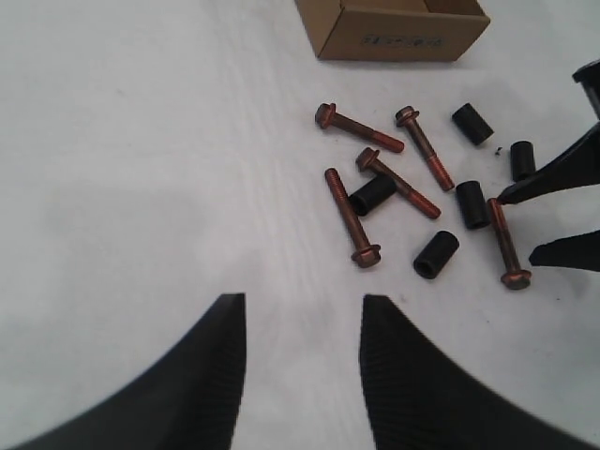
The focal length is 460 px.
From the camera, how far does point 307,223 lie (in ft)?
1.06

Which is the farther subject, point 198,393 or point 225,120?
point 225,120

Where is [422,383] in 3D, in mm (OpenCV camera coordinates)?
(20, 29, 77)

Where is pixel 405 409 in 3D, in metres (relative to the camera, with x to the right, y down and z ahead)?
(0.018, 0.035, 0.080)

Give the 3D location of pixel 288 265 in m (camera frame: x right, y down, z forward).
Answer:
(-0.008, 0.040, 0.302)

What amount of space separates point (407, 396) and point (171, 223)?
0.766 feet

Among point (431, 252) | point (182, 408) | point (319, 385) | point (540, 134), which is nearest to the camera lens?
point (182, 408)

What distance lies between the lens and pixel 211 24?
1.266 feet

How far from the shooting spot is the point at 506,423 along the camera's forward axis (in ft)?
0.21

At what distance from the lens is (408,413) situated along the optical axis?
78 mm

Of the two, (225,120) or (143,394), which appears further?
(225,120)

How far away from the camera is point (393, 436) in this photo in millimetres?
88

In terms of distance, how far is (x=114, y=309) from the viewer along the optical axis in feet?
0.83

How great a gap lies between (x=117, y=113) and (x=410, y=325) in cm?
27.6

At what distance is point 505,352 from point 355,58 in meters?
0.26

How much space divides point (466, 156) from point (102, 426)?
0.40m

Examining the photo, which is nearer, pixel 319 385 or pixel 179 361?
pixel 179 361

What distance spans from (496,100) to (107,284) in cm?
39.9

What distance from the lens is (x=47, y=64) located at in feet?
1.04

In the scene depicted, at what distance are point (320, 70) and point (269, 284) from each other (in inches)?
8.03

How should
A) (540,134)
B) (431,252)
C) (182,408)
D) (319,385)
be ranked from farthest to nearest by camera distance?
1. (540,134)
2. (431,252)
3. (319,385)
4. (182,408)

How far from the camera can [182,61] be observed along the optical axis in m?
0.36

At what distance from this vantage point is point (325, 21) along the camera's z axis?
36.1cm
